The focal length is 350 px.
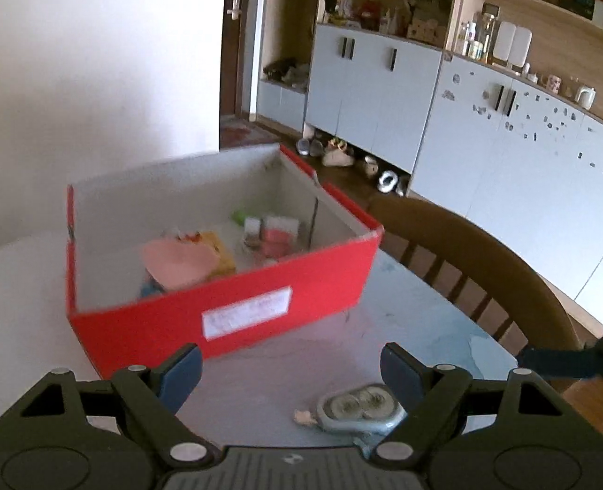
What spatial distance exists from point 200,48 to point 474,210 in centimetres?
162.0

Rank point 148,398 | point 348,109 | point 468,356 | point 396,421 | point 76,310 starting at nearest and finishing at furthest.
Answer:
point 148,398
point 76,310
point 396,421
point 468,356
point 348,109

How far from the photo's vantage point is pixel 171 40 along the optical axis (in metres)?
0.952

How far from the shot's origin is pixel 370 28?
83.86 inches

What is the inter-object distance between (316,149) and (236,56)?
117.3 centimetres

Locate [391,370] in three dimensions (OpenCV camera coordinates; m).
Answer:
(0.036, 0.049, 0.130)

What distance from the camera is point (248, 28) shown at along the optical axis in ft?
8.328

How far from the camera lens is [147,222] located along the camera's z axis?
1.369 feet

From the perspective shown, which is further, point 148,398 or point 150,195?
point 150,195

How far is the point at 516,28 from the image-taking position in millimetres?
1434

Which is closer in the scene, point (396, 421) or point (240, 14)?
point (396, 421)

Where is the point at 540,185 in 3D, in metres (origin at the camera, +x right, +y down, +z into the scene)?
(1.219, -0.321, 1.472)

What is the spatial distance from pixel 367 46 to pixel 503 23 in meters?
0.877

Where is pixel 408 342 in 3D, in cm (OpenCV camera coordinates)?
(11.7, 10.5, 36.0)

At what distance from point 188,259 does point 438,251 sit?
40.3 centimetres

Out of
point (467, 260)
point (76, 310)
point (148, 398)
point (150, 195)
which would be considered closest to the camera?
point (148, 398)

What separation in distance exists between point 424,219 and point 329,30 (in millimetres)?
2107

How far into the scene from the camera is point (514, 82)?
54.35 inches

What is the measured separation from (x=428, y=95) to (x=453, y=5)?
0.566 m

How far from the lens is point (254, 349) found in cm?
33.1

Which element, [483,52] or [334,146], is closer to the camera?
[483,52]

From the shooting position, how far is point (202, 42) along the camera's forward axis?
3.372 ft

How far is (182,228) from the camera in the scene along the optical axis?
0.454 m
